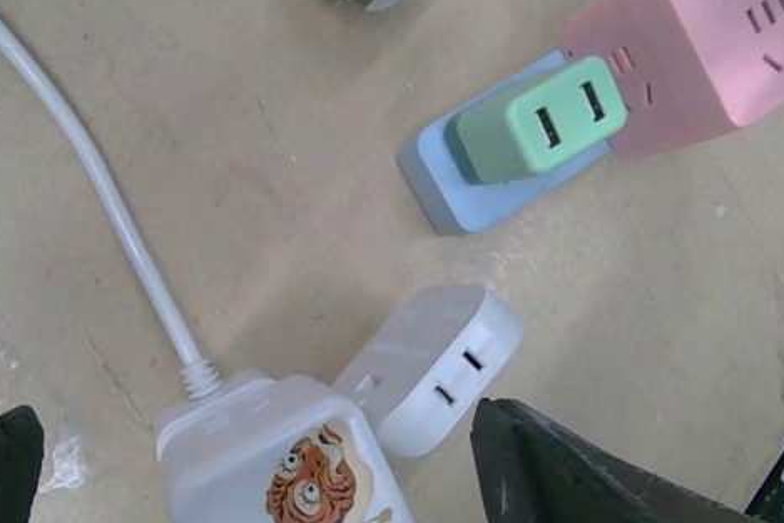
Suppose the pink socket cube @ (696, 35) gets packed so it sits right over the light-blue block @ (465, 208). In the photo, does the pink socket cube @ (696, 35) move right or left?
left
Reading the photo as a north-up map, which of the pink socket cube @ (696, 35) or the light-blue block @ (465, 208) would you reach first when walking in from its southern edge?
the light-blue block
Which of the pink socket cube @ (696, 35) or the light-blue block @ (465, 208) could be slid right, as the camera sees it, without getting any closer to the other?
the pink socket cube
